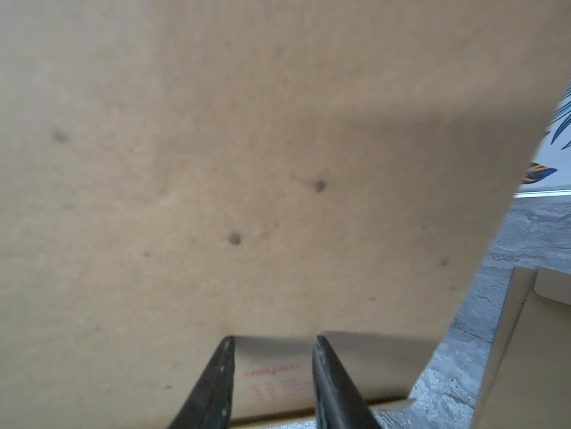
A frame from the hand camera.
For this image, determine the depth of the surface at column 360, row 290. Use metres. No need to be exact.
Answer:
It's roughly 0.09 metres from the lens.
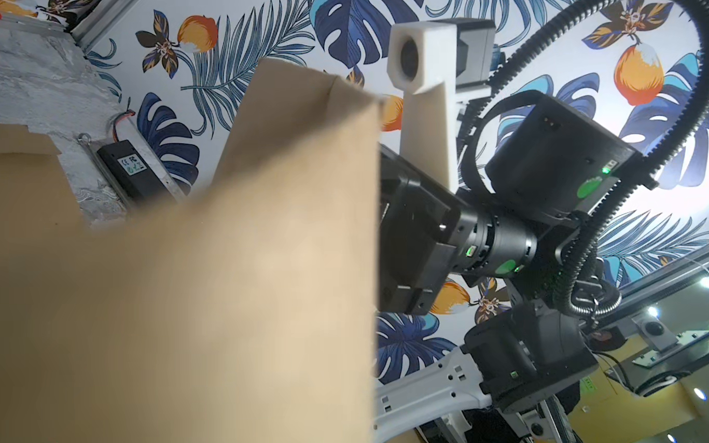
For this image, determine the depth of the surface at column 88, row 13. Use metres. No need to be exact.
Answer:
It's roughly 0.65 metres from the lens.
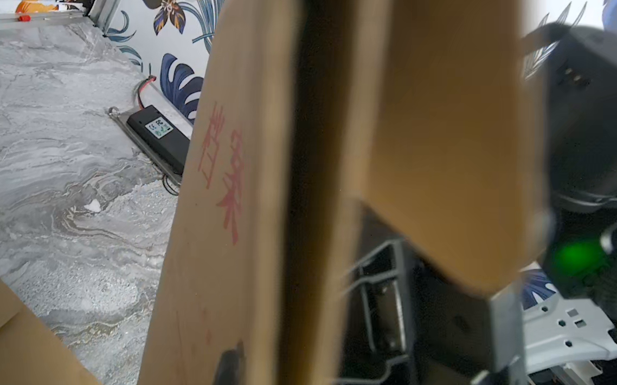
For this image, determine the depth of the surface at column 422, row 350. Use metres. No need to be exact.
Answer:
It's roughly 0.17 metres from the lens.
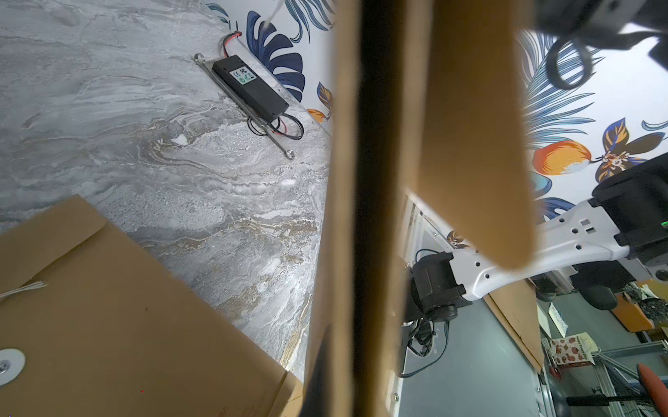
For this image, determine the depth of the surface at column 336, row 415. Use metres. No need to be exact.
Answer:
It's roughly 0.07 metres from the lens.
